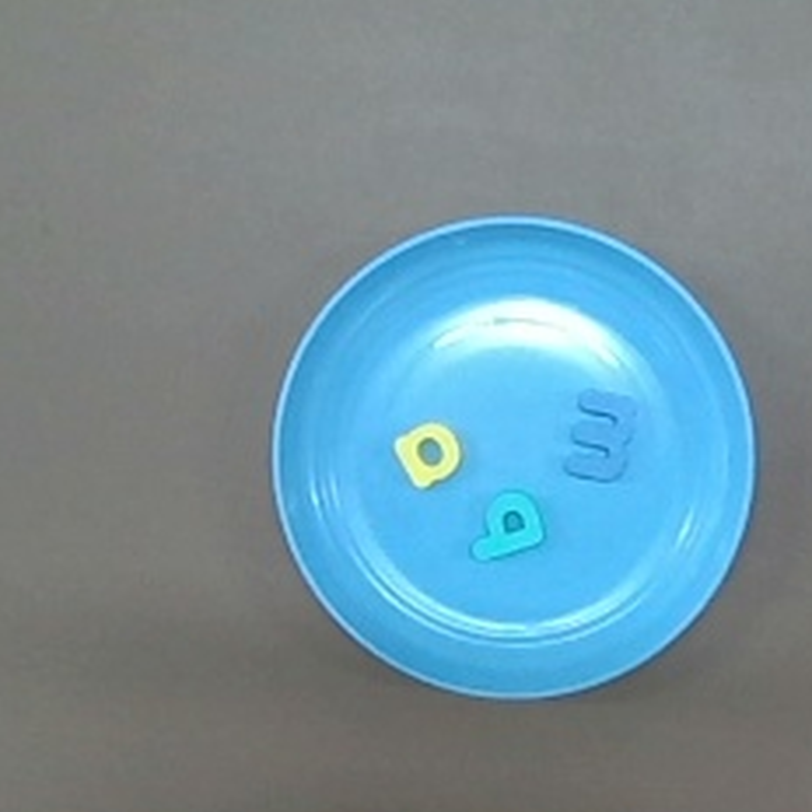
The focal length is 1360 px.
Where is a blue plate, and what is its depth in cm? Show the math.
Pixel: (512, 411)
Endpoints: (274, 458), (754, 458)
Size in pixels = 754 - 274 = 480 px
Physical size: about 19.7 cm
Depth = focal length * physical size / size in pixels = 1360 * 19.7 / 480 = 55.8 cm
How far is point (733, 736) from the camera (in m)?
0.601
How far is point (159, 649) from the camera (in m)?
0.596
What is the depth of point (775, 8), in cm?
54.7
